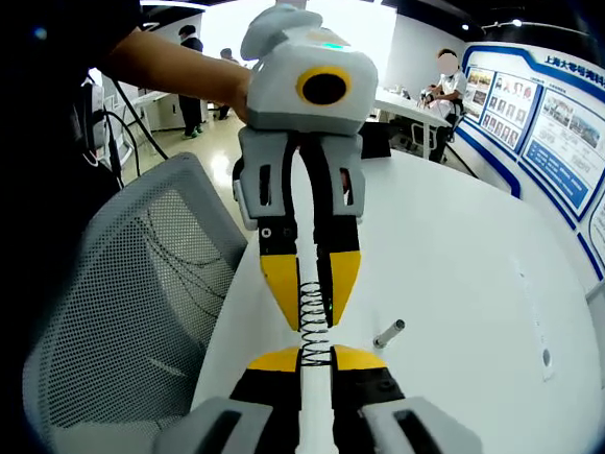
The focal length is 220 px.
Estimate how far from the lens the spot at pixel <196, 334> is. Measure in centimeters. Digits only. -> 23.6
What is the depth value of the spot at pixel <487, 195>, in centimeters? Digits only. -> 56.0
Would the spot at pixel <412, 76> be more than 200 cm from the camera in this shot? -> Yes.
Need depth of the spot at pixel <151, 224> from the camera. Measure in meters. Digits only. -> 0.209
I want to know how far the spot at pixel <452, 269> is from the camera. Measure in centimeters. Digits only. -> 31.3
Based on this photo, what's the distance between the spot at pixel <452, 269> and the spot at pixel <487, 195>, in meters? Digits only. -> 0.492
